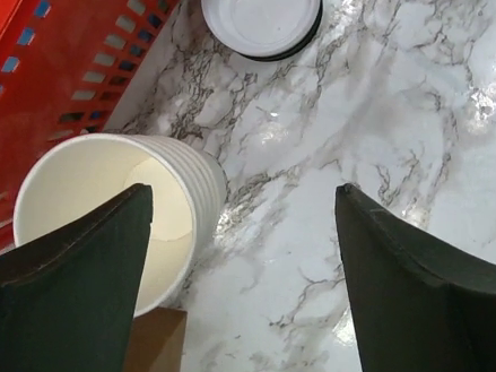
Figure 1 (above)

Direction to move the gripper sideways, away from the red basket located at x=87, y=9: right.
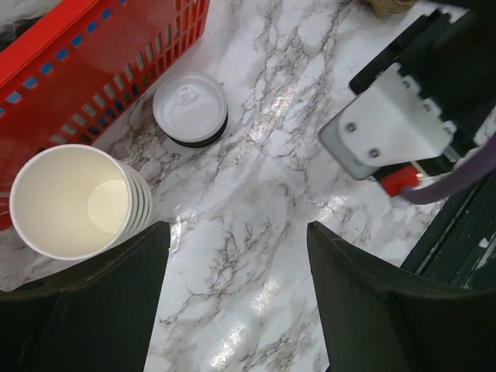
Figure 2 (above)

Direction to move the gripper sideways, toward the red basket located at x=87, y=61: left.
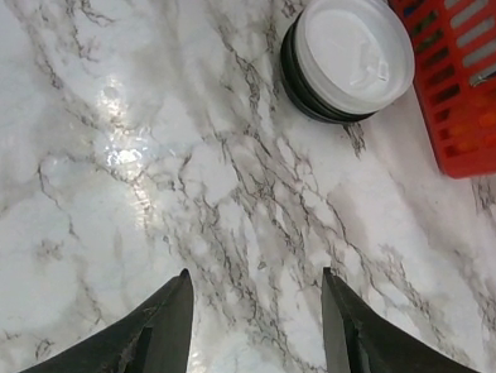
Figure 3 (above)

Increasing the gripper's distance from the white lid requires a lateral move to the left.
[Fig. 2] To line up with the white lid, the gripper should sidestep left.
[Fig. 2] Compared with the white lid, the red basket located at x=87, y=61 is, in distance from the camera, closer.
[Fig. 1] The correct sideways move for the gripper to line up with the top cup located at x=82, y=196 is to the left.
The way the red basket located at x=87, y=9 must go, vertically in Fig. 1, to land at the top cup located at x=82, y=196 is down.
